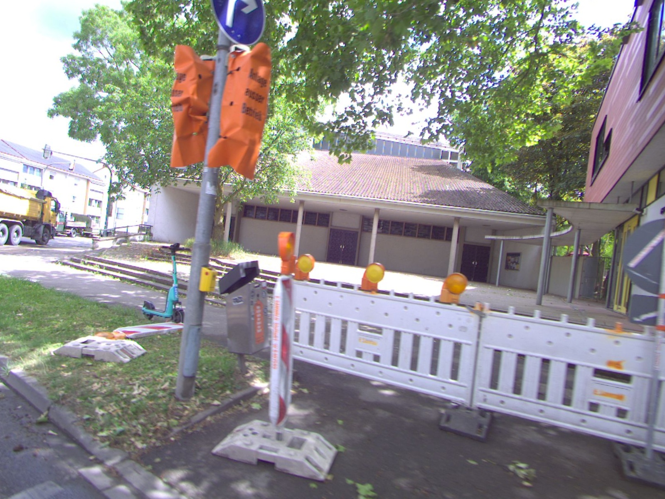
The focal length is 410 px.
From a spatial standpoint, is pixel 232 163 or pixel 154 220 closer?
pixel 232 163

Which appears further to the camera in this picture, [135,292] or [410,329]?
[135,292]

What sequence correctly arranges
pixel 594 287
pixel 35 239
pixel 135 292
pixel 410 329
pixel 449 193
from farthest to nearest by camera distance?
pixel 449 193
pixel 35 239
pixel 594 287
pixel 135 292
pixel 410 329

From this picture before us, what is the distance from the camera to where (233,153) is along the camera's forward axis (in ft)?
10.8

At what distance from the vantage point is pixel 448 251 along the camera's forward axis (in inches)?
1153

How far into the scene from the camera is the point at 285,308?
9.20 meters

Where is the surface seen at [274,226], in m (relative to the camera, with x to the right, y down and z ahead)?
(-4.43, -1.69, 31.09)

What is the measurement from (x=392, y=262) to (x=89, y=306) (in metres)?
24.8

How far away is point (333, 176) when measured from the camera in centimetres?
3164

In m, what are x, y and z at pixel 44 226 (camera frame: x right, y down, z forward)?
(-17.58, -1.35, 24.59)

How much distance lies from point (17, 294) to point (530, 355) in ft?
25.8

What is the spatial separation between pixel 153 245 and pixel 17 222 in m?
6.92

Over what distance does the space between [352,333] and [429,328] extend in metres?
3.35

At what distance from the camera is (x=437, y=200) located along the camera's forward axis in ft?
83.6

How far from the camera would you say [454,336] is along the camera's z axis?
13.3 feet

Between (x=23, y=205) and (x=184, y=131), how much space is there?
23473 millimetres

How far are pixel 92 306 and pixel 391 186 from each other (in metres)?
24.9

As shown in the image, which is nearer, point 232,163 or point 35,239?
point 232,163

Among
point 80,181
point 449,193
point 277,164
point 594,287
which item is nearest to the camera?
point 277,164

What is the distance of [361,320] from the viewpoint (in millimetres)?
4436

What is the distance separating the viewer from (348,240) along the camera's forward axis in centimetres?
2958

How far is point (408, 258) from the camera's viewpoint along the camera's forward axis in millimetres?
29643

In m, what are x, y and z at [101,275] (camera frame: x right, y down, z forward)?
(-6.68, 0.71, 11.66)
